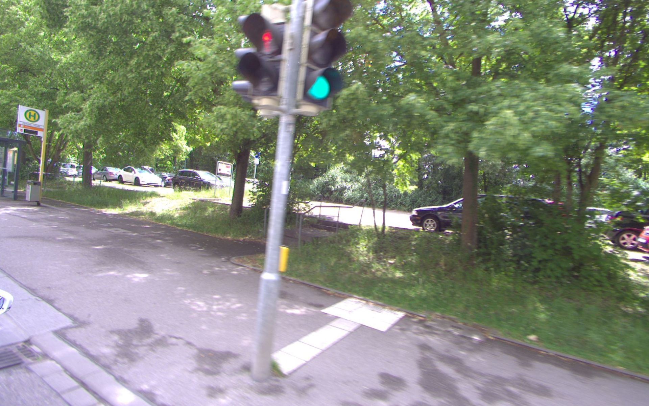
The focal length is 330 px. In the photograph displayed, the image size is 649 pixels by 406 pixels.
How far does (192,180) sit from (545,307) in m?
20.8

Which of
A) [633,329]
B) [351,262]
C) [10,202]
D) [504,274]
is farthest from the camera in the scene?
[10,202]

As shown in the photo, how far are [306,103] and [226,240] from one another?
7434 mm

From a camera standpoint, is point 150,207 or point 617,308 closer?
point 617,308

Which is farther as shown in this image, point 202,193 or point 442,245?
point 202,193

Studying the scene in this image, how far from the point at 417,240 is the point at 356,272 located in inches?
132

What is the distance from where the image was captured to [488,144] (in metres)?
3.92

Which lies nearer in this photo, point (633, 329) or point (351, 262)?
point (633, 329)

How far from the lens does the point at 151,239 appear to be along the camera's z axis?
8.20m

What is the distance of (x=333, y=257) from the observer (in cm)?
774

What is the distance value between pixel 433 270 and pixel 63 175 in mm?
26221

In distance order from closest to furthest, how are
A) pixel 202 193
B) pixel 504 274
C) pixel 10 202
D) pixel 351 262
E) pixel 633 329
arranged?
1. pixel 633 329
2. pixel 504 274
3. pixel 351 262
4. pixel 10 202
5. pixel 202 193

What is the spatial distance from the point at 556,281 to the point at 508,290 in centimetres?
90

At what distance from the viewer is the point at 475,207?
795cm

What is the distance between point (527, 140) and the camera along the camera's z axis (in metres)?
3.32

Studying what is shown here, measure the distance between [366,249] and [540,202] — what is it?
430cm

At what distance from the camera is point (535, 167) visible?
5115 millimetres

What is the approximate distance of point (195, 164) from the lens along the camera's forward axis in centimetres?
4703

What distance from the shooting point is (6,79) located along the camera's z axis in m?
14.3

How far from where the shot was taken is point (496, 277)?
22.6ft

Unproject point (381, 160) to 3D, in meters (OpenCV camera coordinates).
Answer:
(0.96, -0.85, 5.75)

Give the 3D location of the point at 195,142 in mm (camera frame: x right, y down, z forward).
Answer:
(-4890, -2509, 12494)

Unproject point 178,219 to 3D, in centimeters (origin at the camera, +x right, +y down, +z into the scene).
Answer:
(-525, 26, 1189)
